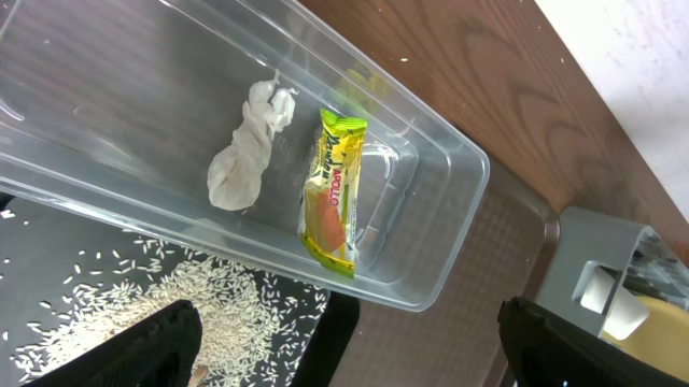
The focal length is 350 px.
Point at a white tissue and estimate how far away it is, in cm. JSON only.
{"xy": [238, 167], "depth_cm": 24.7}
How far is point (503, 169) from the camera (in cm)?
43.8
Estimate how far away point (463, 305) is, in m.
0.443
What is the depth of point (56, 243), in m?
0.224
